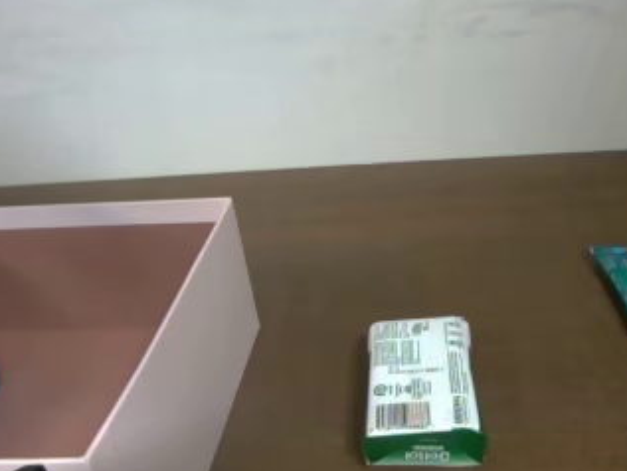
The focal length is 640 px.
Which side of the green soap packet at column 422, row 432, right or left, should a spoon go if it must sit between the green soap packet at column 422, row 432 and the teal toothpaste tube in the picture? -> right
If you crop this photo from the bottom edge upward, is the teal toothpaste tube the last of the two to be cut away, compared with the green soap packet at column 422, row 432? -> yes
A curtain drawn across the picture starting from the left side would cover which first, the teal toothpaste tube or the green soap packet at column 422, row 432? -> the green soap packet
Which of the green soap packet at column 422, row 432 or the teal toothpaste tube sits with a smaller gap to the image's lower border? -> the green soap packet
